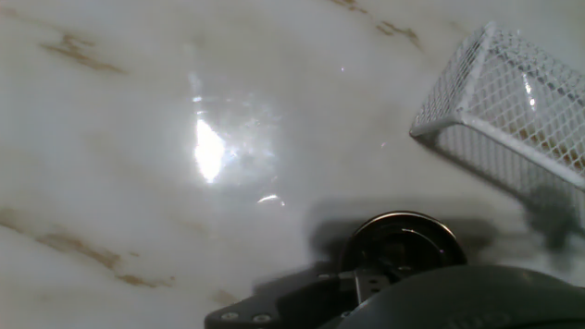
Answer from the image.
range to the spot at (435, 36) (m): 0.22
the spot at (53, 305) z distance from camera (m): 0.21
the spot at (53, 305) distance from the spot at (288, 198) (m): 0.13
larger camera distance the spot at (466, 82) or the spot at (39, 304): spot at (39, 304)
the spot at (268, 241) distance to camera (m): 0.21
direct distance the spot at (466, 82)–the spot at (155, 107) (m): 0.15
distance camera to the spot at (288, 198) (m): 0.21
